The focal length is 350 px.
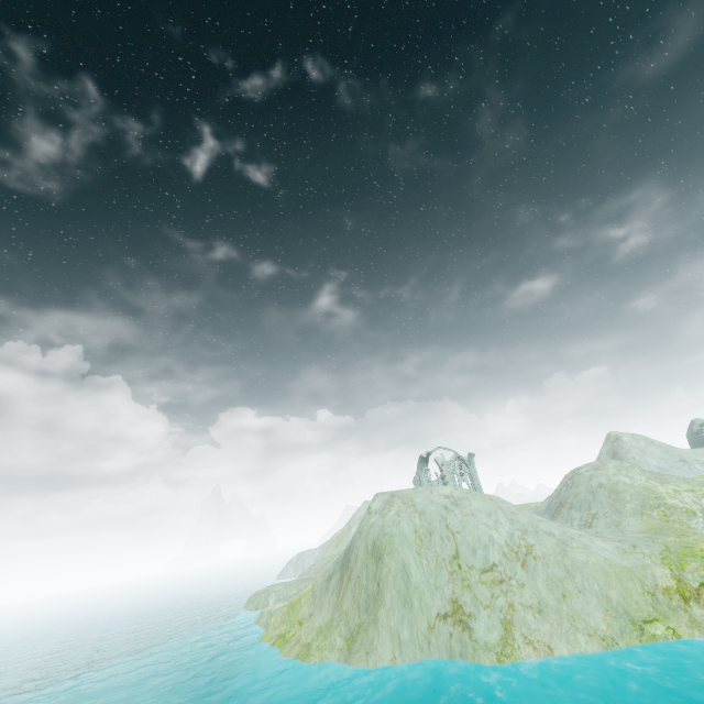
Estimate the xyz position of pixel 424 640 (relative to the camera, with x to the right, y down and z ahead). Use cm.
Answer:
(387, 1552, 1892)

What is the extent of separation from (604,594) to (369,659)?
12.7 m

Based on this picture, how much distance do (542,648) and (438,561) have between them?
624 centimetres

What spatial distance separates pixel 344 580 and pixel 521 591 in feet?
38.2

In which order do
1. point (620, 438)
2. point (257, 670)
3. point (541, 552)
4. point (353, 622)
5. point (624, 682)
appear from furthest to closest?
1. point (620, 438)
2. point (257, 670)
3. point (353, 622)
4. point (541, 552)
5. point (624, 682)

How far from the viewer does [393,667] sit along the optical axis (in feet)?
60.7

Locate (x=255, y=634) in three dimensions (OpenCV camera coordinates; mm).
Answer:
(-9083, 26627, 33219)

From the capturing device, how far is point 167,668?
34812mm

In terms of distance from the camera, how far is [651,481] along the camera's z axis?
2425 centimetres

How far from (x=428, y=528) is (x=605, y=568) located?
9433 mm

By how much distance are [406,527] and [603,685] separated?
11.2m

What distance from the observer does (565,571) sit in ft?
61.8

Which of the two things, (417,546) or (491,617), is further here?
(417,546)

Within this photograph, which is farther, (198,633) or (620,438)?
(620,438)

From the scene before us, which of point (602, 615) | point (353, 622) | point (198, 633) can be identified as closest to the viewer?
point (602, 615)

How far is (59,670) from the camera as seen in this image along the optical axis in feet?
201

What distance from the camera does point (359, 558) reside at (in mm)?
24125

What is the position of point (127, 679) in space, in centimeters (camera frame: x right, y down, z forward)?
(-2157, 3138, 3375)

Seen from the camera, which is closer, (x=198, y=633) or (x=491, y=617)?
(x=491, y=617)

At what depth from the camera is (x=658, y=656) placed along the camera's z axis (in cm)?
1503

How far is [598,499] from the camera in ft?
82.2

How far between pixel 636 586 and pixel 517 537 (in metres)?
5.58

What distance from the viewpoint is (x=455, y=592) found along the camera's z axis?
1981 cm
